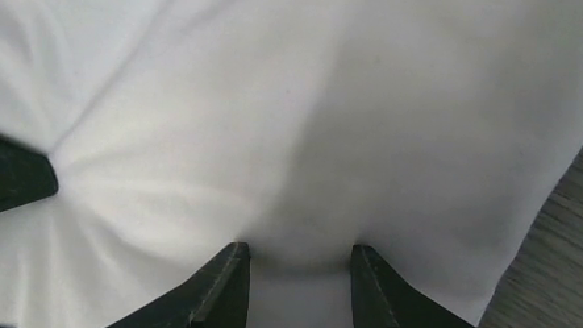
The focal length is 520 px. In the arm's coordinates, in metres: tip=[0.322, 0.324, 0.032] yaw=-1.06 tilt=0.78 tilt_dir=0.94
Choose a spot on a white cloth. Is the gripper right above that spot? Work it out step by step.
White cloth: at (300, 69)
Going straight down, the gripper lands at: (304, 251)
Offset right in the picture ≈ 0.000 m
Offset up in the picture ≈ 0.053 m
Picture right, in the arm's axes = (cos(yaw), sin(yaw)) = (cos(-1.06), sin(-1.06)) = (0.489, -0.872)
Picture up, in the arm's axes = (-sin(yaw), cos(yaw)) = (0.872, 0.489)
Move = offset right · picture right + offset up · picture up = 0.000 · (0.489, -0.872) + 0.053 · (0.872, 0.489) = (0.046, 0.026) m
Target = tip + move = (0.322, 0.324) + (0.046, 0.026) = (0.368, 0.350) m
Distance to move = √(0.046² + 0.026²) = 0.053 m
Lined up (within 0.02 m)? 0.053 ≥ 0.02, so no
